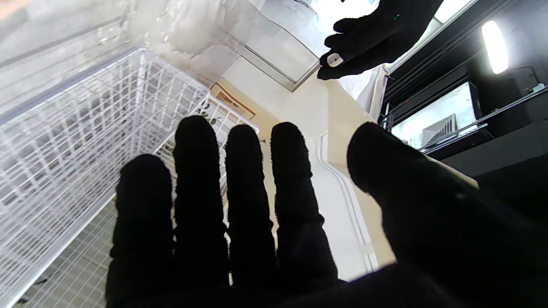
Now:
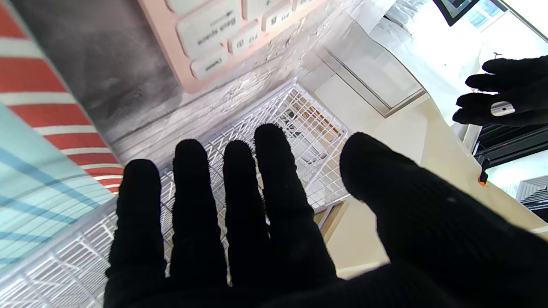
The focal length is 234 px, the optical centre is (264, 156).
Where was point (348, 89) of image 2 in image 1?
[255, 70]
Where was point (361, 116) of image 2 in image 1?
[270, 93]
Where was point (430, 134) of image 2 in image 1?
[332, 101]
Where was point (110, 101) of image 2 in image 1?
out of view
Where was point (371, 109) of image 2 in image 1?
[279, 86]
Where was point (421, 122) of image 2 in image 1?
[323, 93]
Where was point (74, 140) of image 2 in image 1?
out of view
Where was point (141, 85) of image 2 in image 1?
out of view
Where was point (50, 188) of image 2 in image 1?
out of view
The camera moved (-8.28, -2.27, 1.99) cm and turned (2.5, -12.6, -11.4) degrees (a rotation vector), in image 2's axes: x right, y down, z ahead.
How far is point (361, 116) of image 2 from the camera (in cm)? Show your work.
Match in image 1: (270, 93)
Lens distortion: small
Corrected for the turn = (270, 93) rotated by (-2.5, 12.6, 11.4) degrees = (334, 109)
Shift in x = 334 - 361 = -27 px
Pixels from centre = 334 - 264 = 70 px
Depth = (focal length * move right - pixels from centre * move ahead) / shift = (234 * (-8.28) - 70 * 1.99) / (-27) = (-1937.52 - 139.3) / (-27) = -2076.82 / (-27) = 76.9 cm
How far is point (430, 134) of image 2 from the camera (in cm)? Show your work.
Match in image 1: (332, 101)
Lens distortion: small
Corrected for the turn = (332, 101) rotated by (-2.5, 12.6, 11.4) degrees = (401, 128)
Shift in x = 401 - 430 = -29 px
Pixels from centre = 401 - 264 = 137 px
Depth = (focal length * move right - pixels from centre * move ahead) / shift = (234 * (-8.28) - 137 * 1.99) / (-29) = (-1937.52 - 272.63) / (-29) = -2210.15 / (-29) = 76.2 cm
